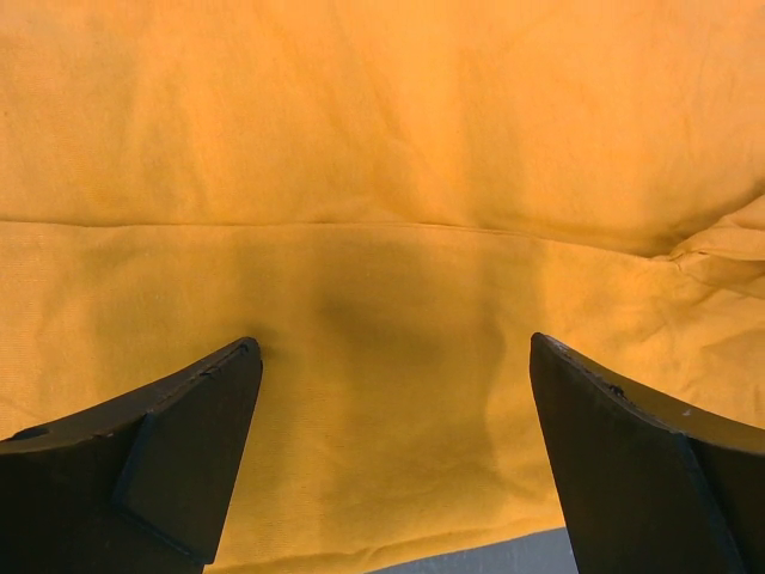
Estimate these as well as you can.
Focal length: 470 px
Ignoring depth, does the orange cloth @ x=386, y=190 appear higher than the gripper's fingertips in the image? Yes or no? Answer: yes
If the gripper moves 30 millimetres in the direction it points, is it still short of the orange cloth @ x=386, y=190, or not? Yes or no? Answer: yes
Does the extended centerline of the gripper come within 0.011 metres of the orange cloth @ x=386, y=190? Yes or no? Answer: no
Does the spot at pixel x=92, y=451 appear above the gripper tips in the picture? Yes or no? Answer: no
